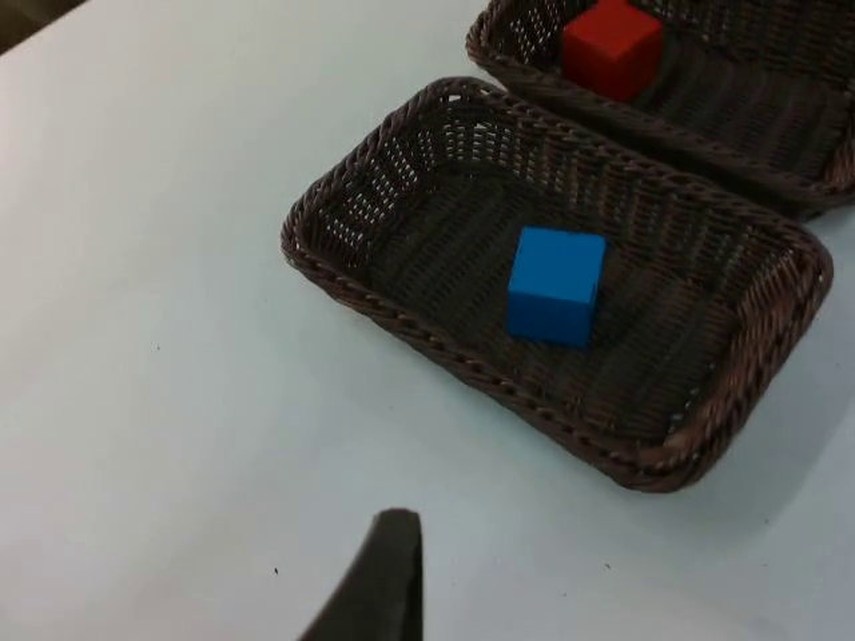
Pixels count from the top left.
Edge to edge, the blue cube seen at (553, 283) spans 1.9 inches.
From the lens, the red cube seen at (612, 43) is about 22.2 inches away.
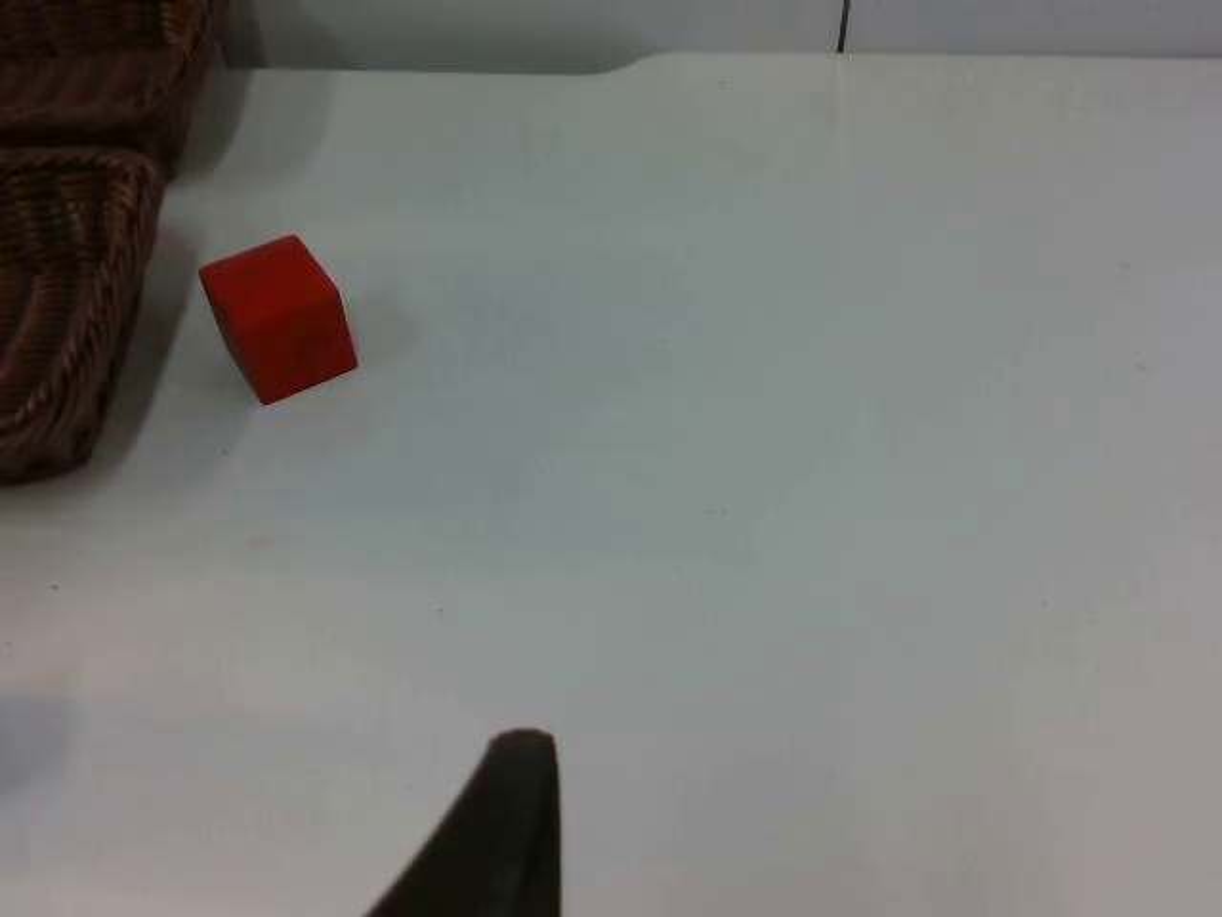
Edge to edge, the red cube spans 2.1 inches.
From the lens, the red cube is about 20.3 inches away.
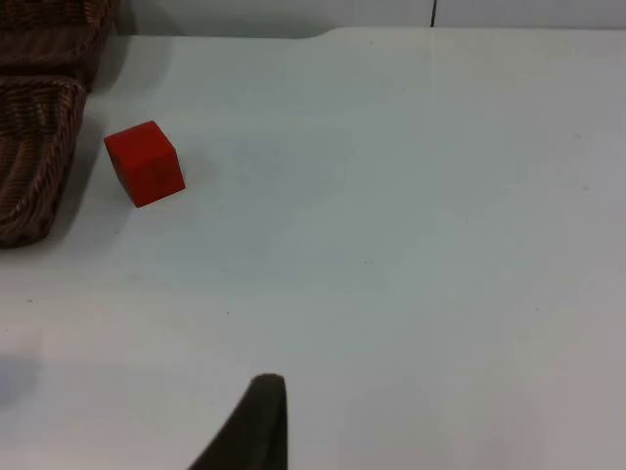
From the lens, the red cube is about 20.2 inches away.
